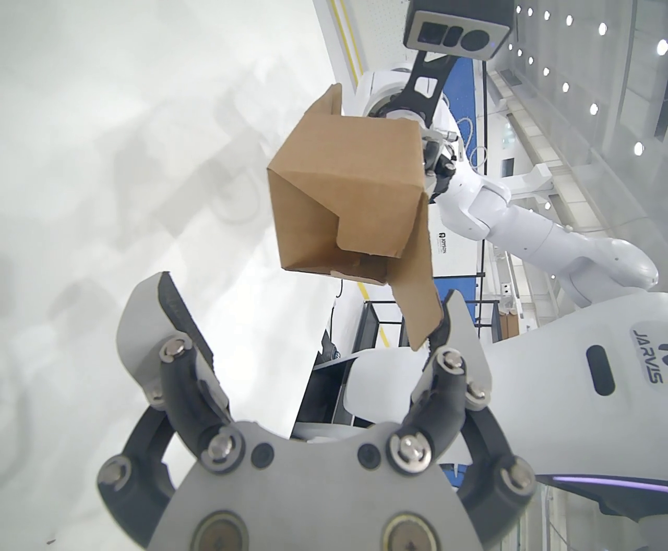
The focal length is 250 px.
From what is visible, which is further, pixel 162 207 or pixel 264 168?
pixel 264 168

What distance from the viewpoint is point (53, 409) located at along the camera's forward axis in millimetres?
135

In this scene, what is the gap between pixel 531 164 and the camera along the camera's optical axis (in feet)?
14.90

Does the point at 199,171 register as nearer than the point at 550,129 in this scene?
Yes

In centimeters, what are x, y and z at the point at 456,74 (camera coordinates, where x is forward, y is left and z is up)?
(219.5, -128.1, 190.5)

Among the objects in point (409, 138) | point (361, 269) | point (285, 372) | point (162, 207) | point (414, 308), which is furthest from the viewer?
point (285, 372)

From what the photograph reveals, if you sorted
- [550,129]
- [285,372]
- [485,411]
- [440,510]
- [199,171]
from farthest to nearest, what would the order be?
[550,129] → [285,372] → [199,171] → [485,411] → [440,510]

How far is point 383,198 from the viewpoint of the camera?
0.12 m

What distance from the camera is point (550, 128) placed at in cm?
442.7

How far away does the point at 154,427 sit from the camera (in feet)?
0.23

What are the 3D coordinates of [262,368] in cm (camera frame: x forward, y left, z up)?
(31.5, 7.2, -11.2)

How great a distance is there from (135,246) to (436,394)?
0.714 ft

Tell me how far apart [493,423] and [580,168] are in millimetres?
6216

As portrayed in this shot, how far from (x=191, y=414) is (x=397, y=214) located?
119 millimetres

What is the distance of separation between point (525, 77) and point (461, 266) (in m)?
4.78

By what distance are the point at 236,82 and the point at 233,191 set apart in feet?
0.43

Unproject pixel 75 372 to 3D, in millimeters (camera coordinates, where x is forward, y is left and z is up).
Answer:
(148, 155, -59)

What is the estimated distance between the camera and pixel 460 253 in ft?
11.39

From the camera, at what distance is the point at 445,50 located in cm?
16.5

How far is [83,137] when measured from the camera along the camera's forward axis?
0.16 metres

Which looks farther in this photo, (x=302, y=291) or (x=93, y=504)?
(x=302, y=291)

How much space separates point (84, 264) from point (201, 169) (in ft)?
0.45

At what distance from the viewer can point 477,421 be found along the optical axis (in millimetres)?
73
